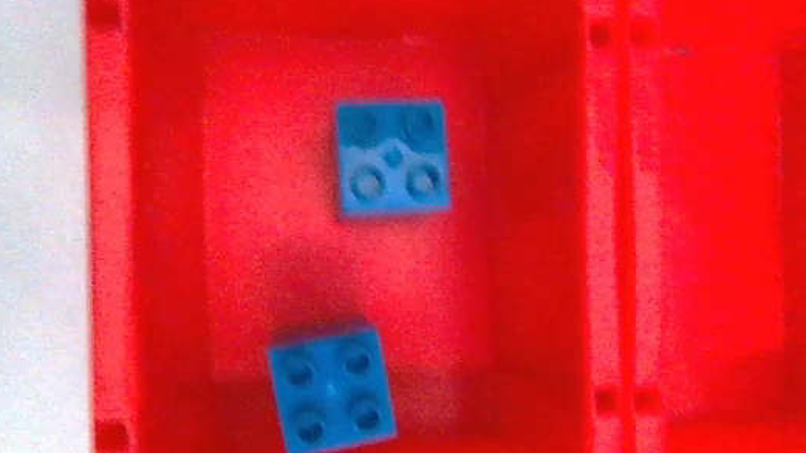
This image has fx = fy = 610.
1. If the image were cropped to keep only x < width / 2, would the part of the red tray at (x=655, y=282) be cut out?
Yes.
2. Is the red tray at (x=655, y=282)'s pixel x-coordinate less than half the image width?
No.
